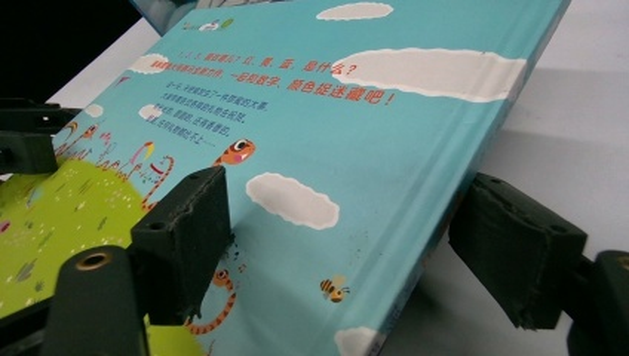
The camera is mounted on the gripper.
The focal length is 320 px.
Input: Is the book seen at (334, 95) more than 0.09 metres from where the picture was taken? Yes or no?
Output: Yes.
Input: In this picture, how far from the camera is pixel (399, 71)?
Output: 10.2 centimetres.
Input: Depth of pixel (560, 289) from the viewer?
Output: 6.5 centimetres.
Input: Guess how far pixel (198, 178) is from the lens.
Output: 8.7 centimetres.
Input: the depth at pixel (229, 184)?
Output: 11.0 centimetres.
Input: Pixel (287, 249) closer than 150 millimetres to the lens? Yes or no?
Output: Yes.
